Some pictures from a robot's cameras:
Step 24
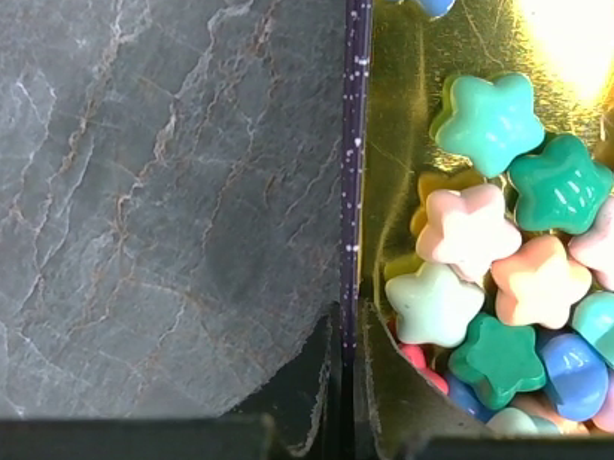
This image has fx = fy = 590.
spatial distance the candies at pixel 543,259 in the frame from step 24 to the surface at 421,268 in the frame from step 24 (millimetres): 29
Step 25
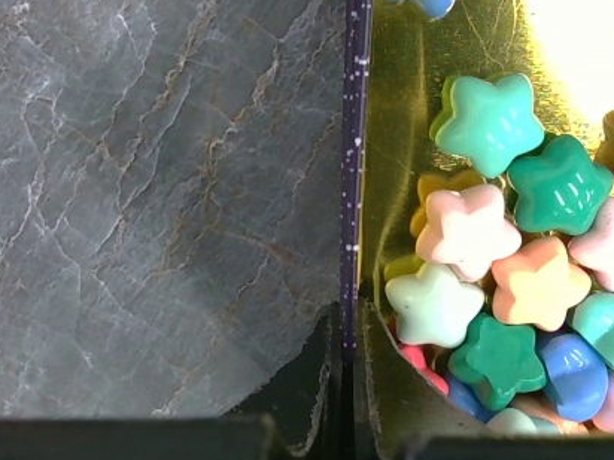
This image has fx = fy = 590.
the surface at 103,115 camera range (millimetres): 161
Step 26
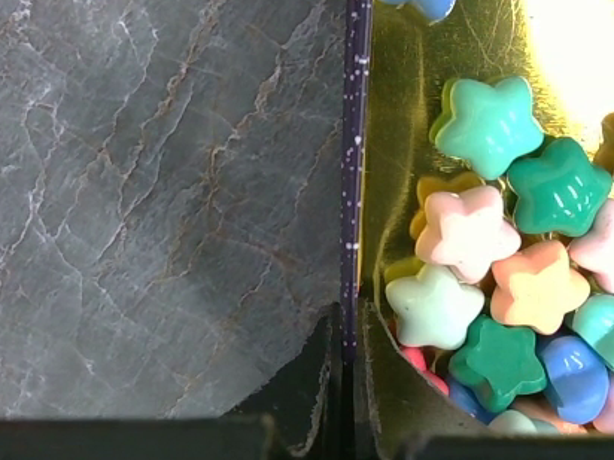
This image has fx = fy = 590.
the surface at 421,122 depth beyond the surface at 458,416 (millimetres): 64
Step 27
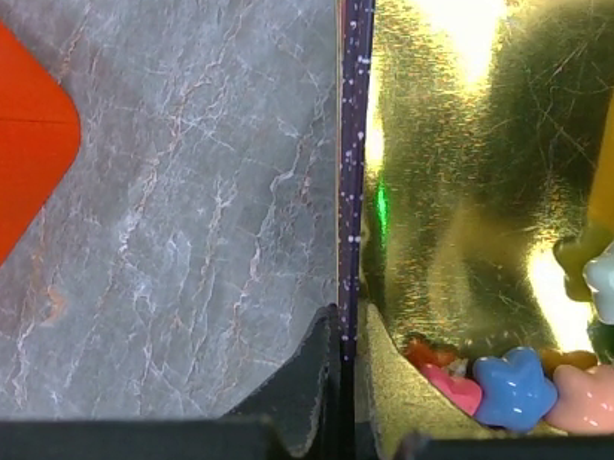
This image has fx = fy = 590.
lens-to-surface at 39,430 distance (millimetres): 36
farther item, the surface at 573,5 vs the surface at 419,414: surface at 573,5
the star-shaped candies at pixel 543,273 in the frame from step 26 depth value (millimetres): 133
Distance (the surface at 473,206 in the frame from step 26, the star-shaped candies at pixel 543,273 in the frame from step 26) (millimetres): 23
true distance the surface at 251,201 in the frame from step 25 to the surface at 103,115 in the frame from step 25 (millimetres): 45
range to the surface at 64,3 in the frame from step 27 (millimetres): 264
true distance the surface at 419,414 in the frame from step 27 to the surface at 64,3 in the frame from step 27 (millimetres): 252
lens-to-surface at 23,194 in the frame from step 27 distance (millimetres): 263
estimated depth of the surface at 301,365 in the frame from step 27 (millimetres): 102
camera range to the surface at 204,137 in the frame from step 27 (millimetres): 245
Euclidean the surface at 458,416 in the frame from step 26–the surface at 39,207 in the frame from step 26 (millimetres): 132
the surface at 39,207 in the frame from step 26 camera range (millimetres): 166
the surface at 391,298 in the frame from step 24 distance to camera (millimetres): 144
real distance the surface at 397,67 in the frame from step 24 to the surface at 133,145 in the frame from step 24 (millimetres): 74
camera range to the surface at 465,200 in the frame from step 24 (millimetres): 132
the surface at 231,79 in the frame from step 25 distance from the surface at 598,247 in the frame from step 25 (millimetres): 101
